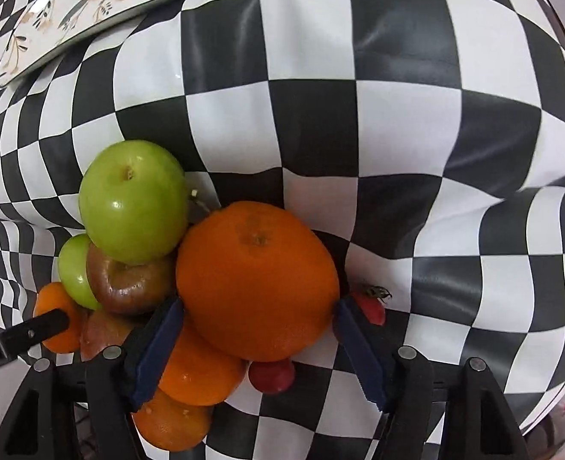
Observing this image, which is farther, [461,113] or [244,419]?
[244,419]

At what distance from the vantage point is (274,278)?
10.5 cm

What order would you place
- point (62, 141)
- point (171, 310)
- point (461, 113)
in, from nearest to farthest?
point (461, 113), point (171, 310), point (62, 141)

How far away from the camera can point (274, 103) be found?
0.095 metres

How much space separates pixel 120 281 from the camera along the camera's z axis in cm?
11.3

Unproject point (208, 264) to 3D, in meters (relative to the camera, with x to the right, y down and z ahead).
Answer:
(-0.031, 0.014, 0.106)

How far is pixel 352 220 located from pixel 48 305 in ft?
0.687

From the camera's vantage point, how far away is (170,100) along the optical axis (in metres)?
0.101

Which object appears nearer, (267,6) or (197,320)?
(267,6)

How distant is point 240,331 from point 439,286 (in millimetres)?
98

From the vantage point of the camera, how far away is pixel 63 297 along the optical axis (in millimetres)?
141

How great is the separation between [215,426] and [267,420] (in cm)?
4.0

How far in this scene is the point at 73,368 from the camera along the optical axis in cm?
5.8

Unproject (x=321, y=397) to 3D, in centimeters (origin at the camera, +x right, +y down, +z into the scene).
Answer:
(2.5, 9.8, 13.3)

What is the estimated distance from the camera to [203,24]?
0.083 m

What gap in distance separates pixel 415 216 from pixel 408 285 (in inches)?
1.45

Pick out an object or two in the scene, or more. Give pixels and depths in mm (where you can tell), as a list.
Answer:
- cloth [389,110]
- big orange [256,282]: 104 mm
- green apple [134,200]: 92 mm

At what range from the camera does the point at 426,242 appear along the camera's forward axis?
0.111 meters
